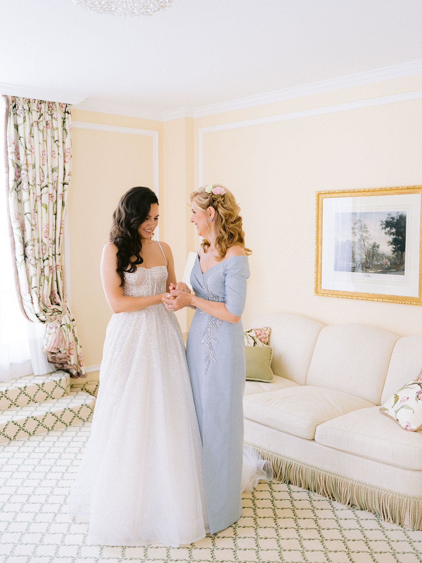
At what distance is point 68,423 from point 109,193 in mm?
2169

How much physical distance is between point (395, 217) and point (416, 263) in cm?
38

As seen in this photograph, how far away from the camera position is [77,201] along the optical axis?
4.81 metres

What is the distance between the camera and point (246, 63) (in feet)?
11.9

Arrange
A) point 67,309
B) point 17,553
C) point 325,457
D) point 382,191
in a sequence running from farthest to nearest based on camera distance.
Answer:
point 67,309
point 382,191
point 325,457
point 17,553

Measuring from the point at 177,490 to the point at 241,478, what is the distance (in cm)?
55

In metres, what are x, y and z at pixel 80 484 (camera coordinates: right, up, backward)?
(-0.74, -1.15, -2.92)

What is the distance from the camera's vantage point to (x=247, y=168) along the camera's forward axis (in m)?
4.80

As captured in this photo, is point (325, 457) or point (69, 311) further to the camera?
point (69, 311)

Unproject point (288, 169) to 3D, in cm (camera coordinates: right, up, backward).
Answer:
(67, 97, -449)

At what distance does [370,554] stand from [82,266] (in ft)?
11.1

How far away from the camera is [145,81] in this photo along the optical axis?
409 cm

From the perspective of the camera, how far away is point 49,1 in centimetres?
260

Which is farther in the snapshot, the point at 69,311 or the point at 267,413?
the point at 69,311

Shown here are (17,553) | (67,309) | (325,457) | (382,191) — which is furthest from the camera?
(67,309)

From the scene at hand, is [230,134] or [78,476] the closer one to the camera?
[78,476]

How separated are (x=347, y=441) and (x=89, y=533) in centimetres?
151

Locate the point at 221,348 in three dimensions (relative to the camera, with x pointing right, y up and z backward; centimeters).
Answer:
(5, -35, -271)

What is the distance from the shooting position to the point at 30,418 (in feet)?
13.6

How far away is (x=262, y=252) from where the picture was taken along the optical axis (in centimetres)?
473

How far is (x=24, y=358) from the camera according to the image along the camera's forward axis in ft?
15.1

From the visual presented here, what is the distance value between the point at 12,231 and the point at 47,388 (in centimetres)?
138

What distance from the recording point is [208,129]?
200 inches
